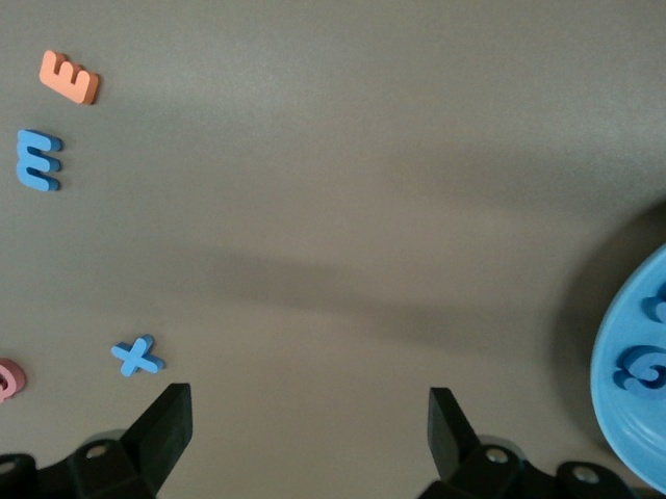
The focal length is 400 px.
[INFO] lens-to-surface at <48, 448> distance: 35 cm.
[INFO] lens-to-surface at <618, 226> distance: 22 cm.
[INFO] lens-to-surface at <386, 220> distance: 24 cm.
